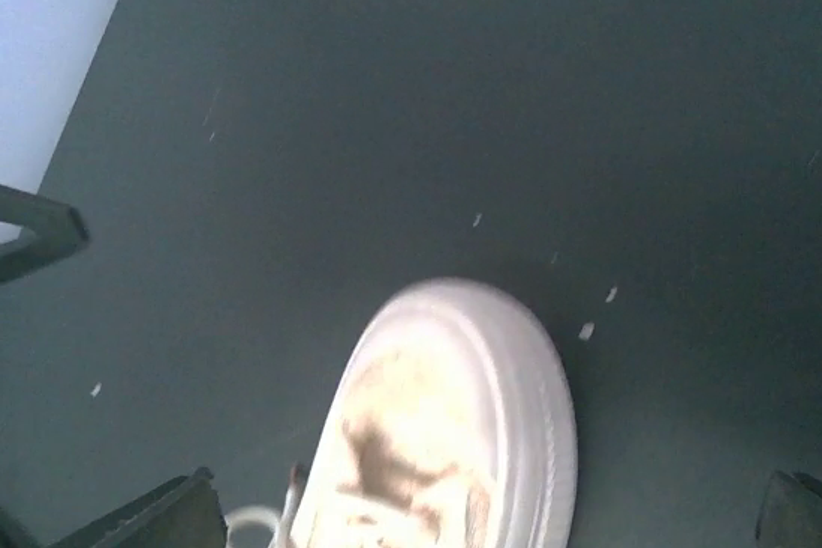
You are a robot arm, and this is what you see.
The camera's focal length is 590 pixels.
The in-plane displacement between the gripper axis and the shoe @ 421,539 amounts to 2.1cm to the left and 8.3cm down.
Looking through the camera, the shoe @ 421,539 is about 19.2cm away.
